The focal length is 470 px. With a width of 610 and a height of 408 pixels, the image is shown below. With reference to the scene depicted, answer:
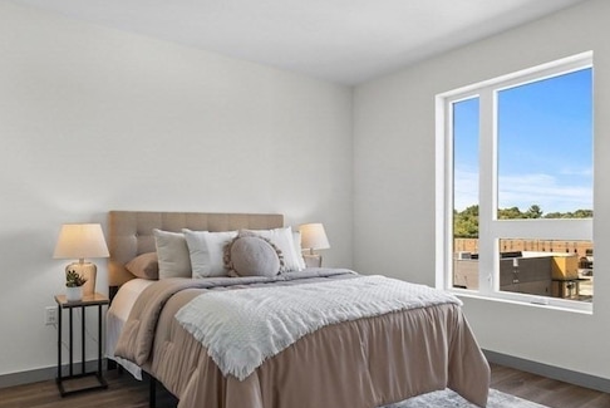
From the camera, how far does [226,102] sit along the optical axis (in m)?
4.34

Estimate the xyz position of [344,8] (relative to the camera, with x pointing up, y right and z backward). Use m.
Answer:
(1.40, 0.29, -3.40)

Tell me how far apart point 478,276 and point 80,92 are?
11.7ft

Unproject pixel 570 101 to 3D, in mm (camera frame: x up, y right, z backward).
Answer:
(773, 2002, -3496)

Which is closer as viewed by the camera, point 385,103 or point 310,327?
point 310,327

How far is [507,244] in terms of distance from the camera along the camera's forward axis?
12.6ft

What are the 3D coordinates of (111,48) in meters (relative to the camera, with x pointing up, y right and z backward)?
(1.21, -1.52, -3.77)

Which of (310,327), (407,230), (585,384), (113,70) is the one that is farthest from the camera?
(407,230)

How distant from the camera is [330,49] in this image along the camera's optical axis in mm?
4192

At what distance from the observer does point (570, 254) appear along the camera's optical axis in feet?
11.2

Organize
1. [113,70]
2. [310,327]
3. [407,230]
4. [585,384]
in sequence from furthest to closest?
[407,230], [113,70], [585,384], [310,327]

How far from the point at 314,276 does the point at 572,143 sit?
219cm

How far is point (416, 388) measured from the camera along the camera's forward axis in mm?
2403

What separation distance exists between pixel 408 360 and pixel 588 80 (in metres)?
2.49

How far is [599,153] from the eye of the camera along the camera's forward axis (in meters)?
3.15

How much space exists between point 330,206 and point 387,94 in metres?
1.30

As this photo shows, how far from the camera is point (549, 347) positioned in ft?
11.0

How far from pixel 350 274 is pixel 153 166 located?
187 centimetres

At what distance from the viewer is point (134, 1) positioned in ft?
11.0

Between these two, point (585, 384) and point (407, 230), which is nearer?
point (585, 384)

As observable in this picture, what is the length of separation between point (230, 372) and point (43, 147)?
2.46m

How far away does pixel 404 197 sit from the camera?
15.1 feet

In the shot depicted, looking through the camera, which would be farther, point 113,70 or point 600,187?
point 113,70
